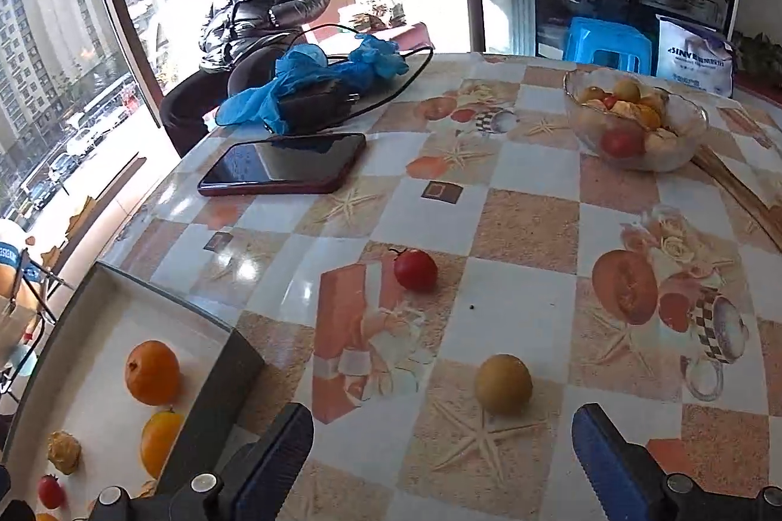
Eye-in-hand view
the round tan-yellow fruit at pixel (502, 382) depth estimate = 14.5 centimeters
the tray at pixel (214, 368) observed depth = 14.5 centimeters
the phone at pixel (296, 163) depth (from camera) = 27.5 centimeters
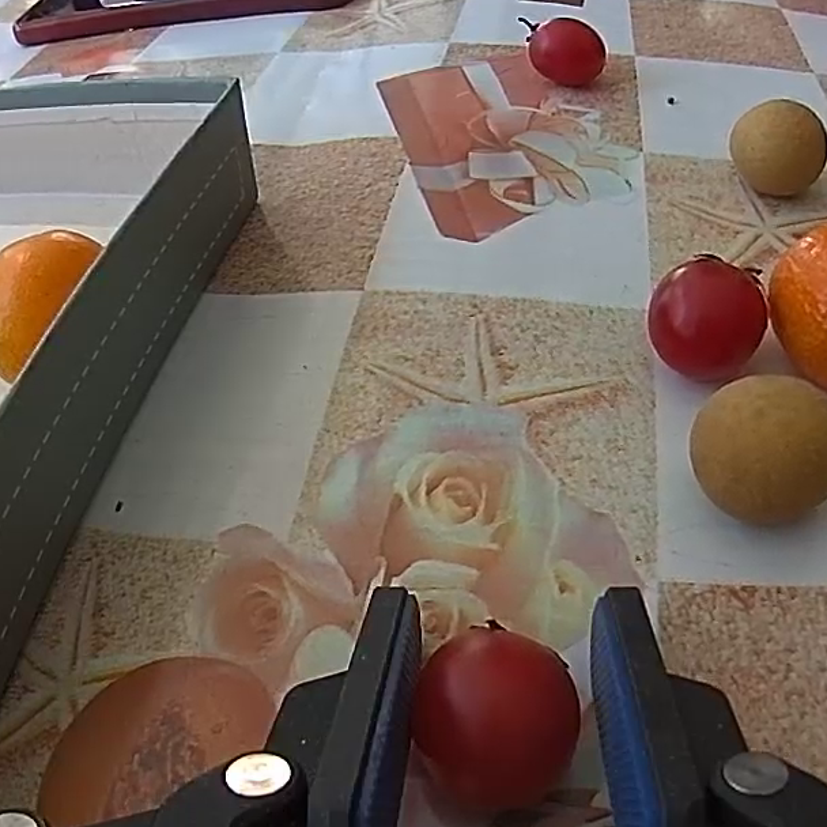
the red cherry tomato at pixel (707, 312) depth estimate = 15.3 centimeters
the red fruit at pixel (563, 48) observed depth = 23.5 centimeters
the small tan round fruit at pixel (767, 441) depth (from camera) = 12.8 centimeters
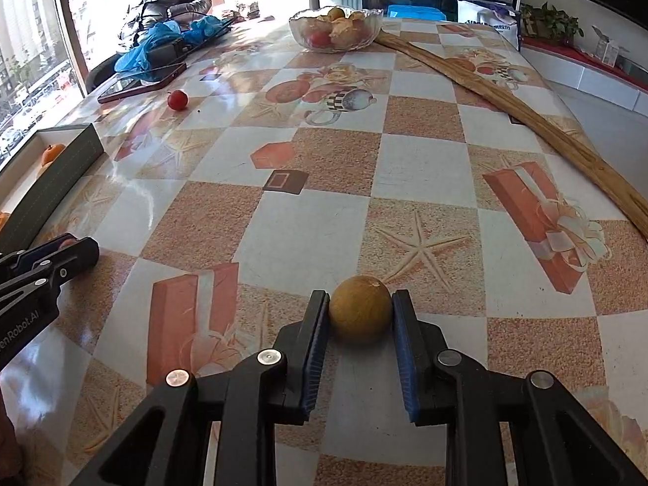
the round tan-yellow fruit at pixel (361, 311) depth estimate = 10.3 centimeters
